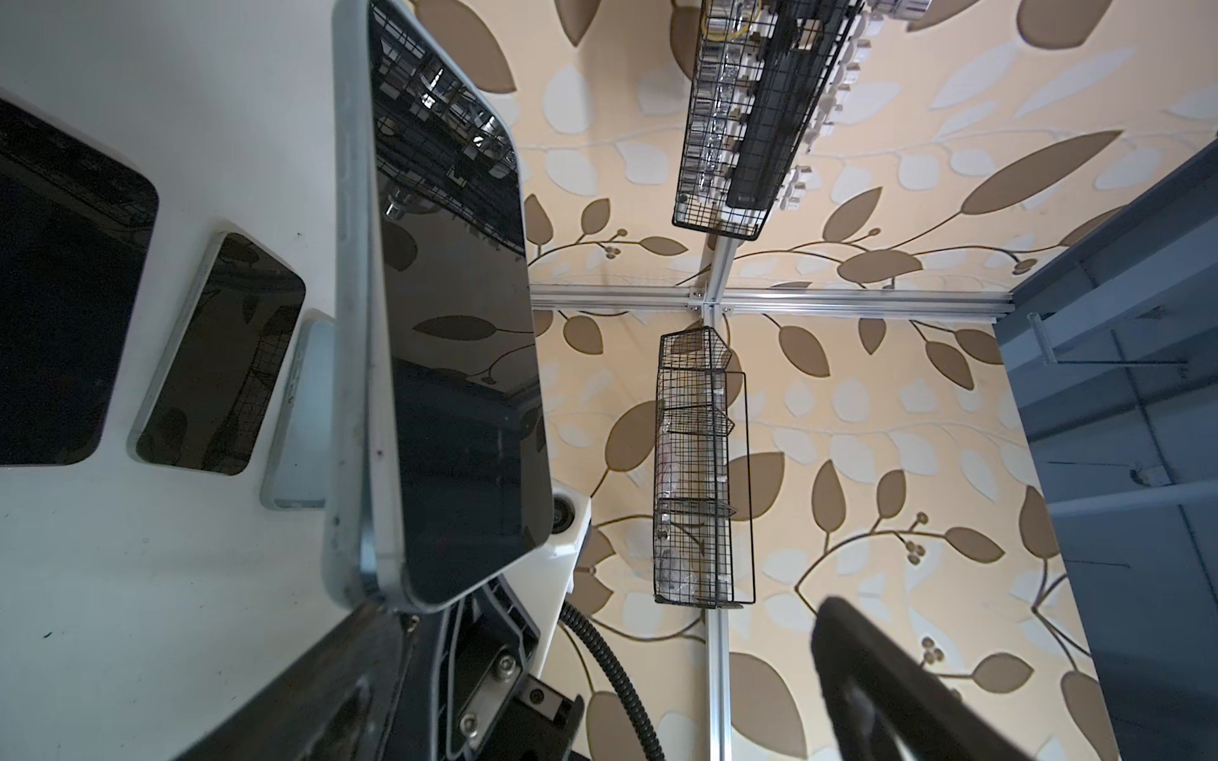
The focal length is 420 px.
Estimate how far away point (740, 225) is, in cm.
41.8
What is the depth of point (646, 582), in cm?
68.1
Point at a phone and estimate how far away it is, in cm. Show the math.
Location: (441, 503)
Endpoints: (436, 609), (446, 55)
Apparent size = √((446 − 436)² + (609 − 55)²) = 554 px
True size ≈ 14.3 cm
Depth = focal length × true size ÷ apparent size = 420 × 14.3 ÷ 554 = 10.8 cm
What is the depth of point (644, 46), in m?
0.449
